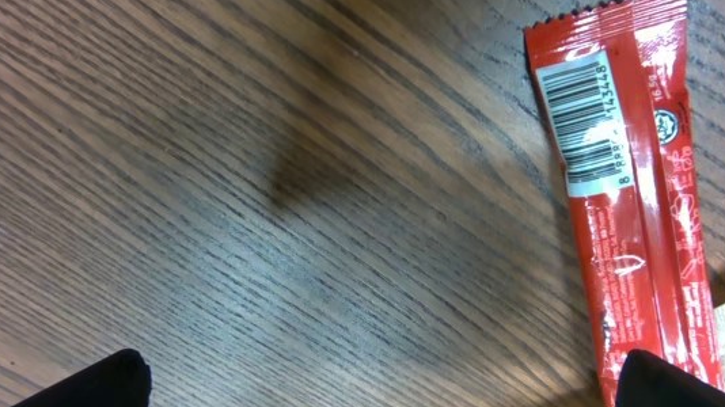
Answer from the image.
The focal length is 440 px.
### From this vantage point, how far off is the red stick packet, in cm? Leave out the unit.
10.7

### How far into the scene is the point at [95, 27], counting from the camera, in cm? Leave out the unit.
11.6

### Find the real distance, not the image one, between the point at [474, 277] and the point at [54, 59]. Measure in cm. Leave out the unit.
13.0

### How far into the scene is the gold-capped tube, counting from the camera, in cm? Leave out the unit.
gold-capped tube not found

